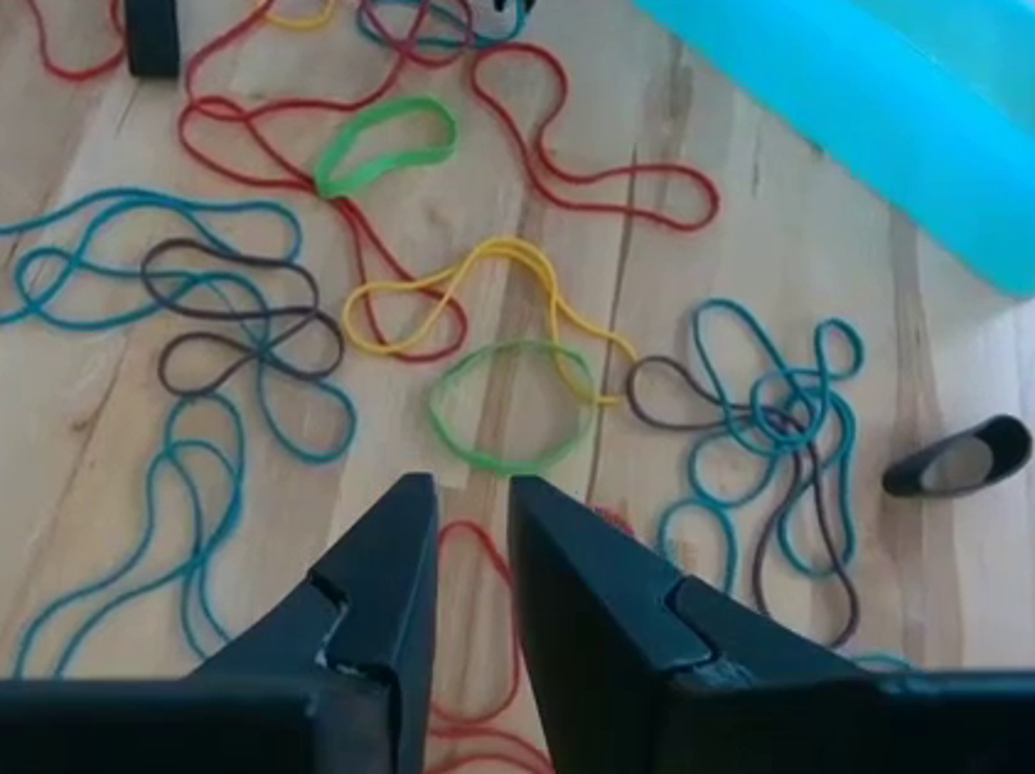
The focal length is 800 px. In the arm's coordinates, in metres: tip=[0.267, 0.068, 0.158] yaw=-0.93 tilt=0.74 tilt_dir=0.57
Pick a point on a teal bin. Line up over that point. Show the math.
Teal bin: pixel (984, 67)
Where the gripper would land: (412, 624)
Error right in the picture ≈ 0.281 m
Error up in the picture ≈ 0.265 m
Picture right, in the arm's axes = (cos(yaw), sin(yaw)) = (cos(-0.93), sin(-0.93)) = (0.598, -0.802)
Picture up, in the arm's axes = (-sin(yaw), cos(yaw)) = (0.802, 0.598)
Move = error right × picture right + error up × picture up = 0.281 × (0.598, -0.802) + 0.265 × (0.802, 0.598) = (0.381, -0.067) m
Goal = tip + move = (0.267, 0.068) + (0.381, -0.067) = (0.648, 0.001) m
Distance to move = √(0.381² + (-0.067)²) = 0.387 m
Already lined up (within 0.02 m)? 0.387 ≥ 0.02, so no
